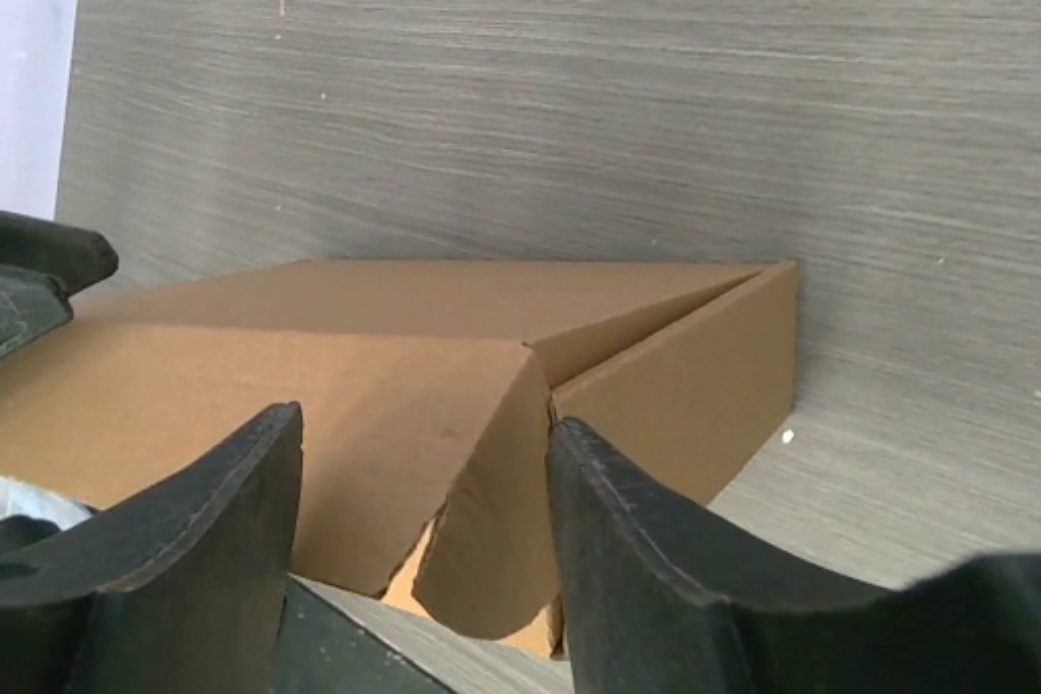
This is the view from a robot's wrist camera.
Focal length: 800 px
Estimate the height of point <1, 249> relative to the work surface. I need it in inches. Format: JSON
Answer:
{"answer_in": 8.2}
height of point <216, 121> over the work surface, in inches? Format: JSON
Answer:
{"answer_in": 0.0}
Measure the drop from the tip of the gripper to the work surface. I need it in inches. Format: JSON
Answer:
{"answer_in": 8.4}
